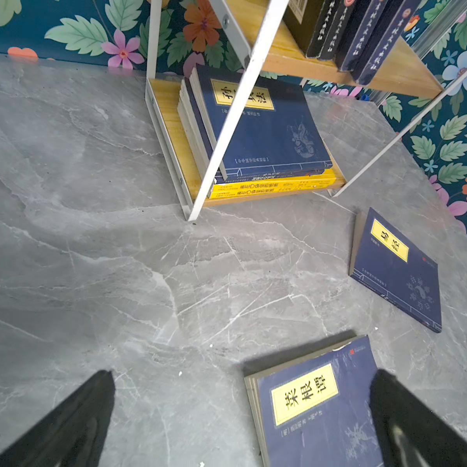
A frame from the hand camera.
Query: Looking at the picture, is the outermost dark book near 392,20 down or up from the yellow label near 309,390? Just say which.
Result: Up.
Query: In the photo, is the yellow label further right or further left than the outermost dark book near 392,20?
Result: Left.
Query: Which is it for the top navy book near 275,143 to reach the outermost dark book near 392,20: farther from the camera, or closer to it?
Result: Closer.
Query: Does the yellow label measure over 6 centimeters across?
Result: No.
